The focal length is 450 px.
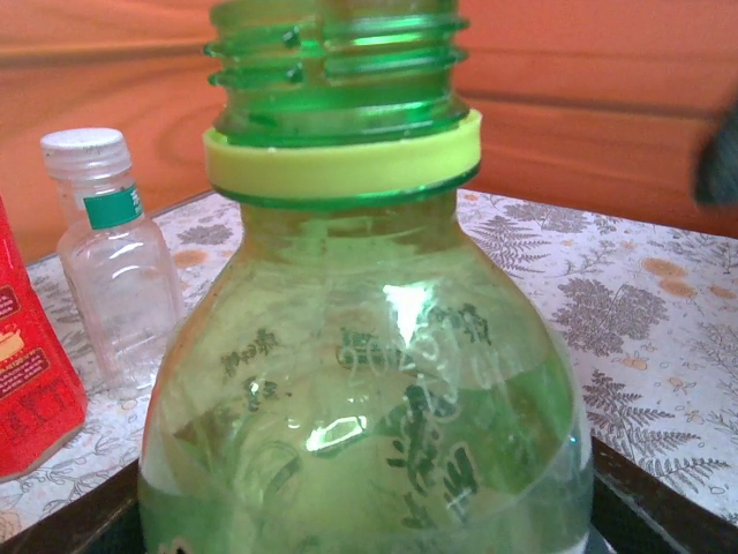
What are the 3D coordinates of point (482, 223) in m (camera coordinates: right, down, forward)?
(0.137, -0.064, 0.547)

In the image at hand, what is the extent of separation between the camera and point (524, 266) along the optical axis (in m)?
0.454

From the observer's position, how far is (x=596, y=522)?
66 mm

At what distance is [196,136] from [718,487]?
67.0 cm

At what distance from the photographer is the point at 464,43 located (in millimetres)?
610

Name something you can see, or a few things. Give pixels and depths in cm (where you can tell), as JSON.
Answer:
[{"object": "green bottle", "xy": [369, 381], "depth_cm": 6.2}, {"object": "yellow-green ring", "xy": [340, 162]}]

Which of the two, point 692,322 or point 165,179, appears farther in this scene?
point 165,179

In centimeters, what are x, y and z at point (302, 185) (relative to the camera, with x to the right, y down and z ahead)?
(-0.9, -1.3, 6.3)

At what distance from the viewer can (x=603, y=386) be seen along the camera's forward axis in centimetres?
30.6

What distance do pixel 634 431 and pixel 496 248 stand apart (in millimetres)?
249

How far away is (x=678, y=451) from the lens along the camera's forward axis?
0.260m

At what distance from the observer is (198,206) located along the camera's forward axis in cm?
59.0

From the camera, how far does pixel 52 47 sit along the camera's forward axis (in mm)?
458

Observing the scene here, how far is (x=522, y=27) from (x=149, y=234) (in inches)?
20.91

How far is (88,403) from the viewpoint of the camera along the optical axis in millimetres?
276

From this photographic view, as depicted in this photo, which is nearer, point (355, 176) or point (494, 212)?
point (355, 176)

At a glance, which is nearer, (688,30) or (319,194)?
(319,194)

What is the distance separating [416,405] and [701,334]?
39.5 centimetres
